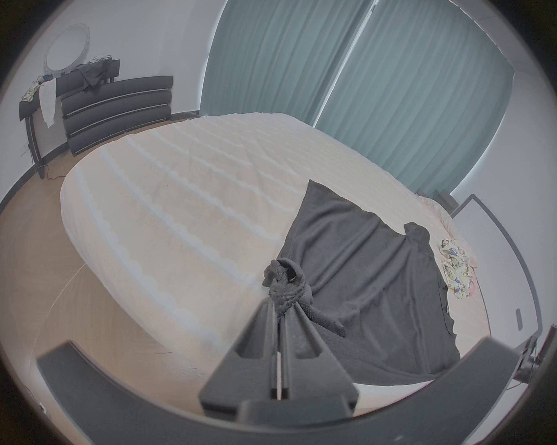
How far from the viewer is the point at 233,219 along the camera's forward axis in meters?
0.23

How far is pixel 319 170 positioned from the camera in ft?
1.58

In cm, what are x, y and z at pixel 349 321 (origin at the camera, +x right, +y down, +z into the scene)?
(9.3, 13.0, 16.4)

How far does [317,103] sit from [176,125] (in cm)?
142.9

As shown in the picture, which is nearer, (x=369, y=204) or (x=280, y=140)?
(x=369, y=204)

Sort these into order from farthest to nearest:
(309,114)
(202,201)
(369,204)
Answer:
(309,114)
(369,204)
(202,201)

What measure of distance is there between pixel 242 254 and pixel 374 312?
218 millimetres

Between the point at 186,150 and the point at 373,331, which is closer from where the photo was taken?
the point at 373,331

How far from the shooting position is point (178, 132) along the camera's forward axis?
0.36m

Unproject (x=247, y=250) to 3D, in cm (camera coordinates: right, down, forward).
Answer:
(-4.2, 3.8, 20.4)

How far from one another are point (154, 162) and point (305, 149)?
1.769ft

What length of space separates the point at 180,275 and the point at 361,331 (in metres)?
0.24

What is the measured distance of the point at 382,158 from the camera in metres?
1.32

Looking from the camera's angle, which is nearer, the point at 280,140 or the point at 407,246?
the point at 407,246

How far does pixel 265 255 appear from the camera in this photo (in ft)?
0.68

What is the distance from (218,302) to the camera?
147 millimetres

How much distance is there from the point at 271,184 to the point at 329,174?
10.41 inches

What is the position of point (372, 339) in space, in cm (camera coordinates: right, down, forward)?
(13.0, 16.2, 15.4)

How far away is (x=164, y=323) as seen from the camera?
0.381 feet

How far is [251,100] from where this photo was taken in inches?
56.49

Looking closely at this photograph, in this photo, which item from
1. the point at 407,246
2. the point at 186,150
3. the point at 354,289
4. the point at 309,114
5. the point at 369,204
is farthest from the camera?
the point at 309,114

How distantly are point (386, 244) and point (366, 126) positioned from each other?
1460 millimetres
